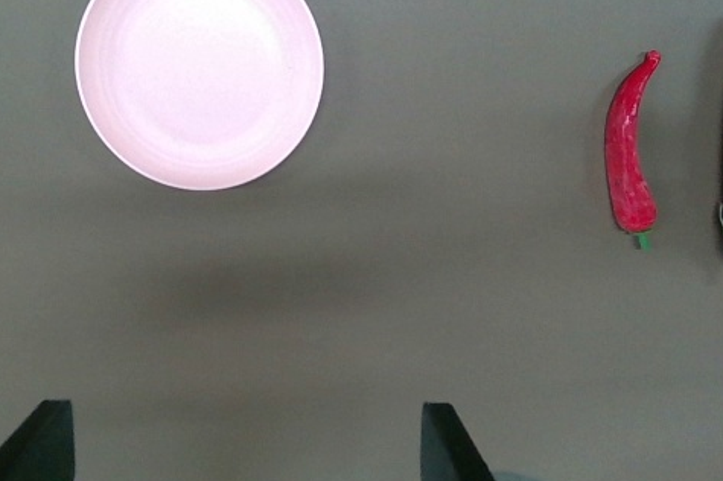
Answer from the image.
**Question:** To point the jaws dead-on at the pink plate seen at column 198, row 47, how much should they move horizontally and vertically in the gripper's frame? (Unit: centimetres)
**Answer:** Left: 6.3 cm, up: 15.3 cm.

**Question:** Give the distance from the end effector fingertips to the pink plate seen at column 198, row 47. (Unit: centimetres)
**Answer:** ~37.6 cm.

